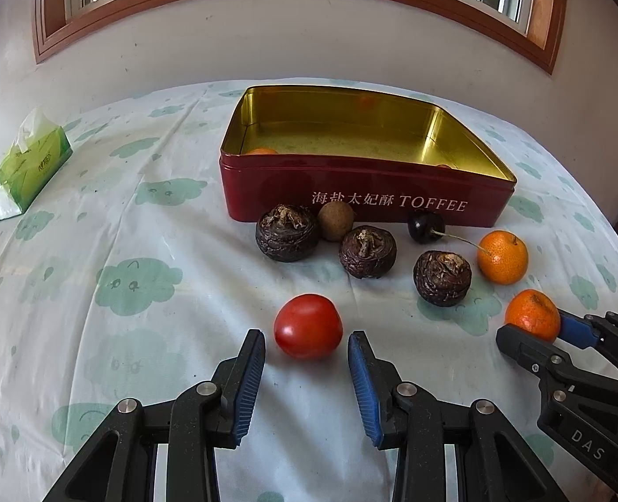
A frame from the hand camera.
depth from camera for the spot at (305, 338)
0.111 metres
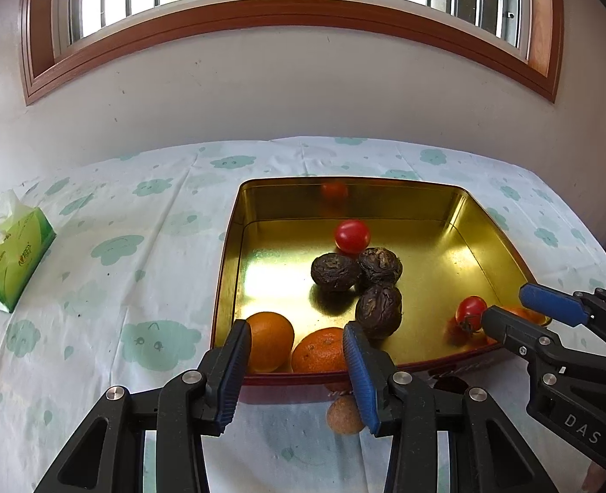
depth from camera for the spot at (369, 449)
0.118 metres
